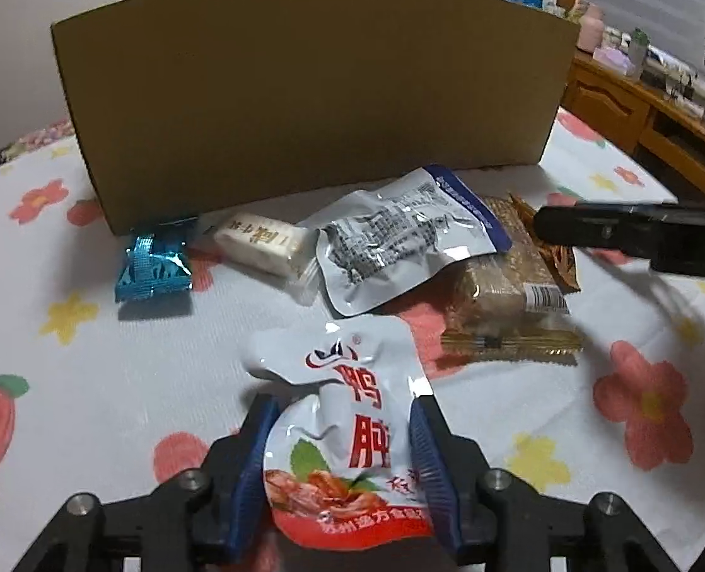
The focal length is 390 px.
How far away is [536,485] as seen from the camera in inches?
4.33

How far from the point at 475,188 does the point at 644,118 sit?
124.2cm

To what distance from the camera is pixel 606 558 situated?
47 millimetres

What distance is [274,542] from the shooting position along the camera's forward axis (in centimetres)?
9.5

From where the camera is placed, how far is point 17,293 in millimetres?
152

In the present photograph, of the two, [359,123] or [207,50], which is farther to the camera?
[359,123]

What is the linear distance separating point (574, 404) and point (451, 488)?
90mm

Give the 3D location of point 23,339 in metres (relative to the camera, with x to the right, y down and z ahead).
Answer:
(-0.157, 0.023, 0.133)

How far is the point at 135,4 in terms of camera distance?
0.348ft

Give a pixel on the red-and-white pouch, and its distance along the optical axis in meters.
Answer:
(351, 437), 0.101 meters

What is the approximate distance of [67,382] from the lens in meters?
0.12

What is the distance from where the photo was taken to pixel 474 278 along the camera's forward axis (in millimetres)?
148

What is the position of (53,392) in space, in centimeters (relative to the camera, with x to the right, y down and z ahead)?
(-12.2, 4.2, 11.9)

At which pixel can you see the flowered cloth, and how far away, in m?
(36, 456), 0.099 m

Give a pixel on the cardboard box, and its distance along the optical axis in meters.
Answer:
(313, 91), 0.171 meters

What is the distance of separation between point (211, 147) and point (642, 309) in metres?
0.24

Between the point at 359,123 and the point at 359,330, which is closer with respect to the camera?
the point at 359,330

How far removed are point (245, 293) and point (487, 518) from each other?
130mm

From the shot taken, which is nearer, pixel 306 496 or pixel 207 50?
pixel 306 496

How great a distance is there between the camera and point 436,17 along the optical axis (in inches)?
6.27
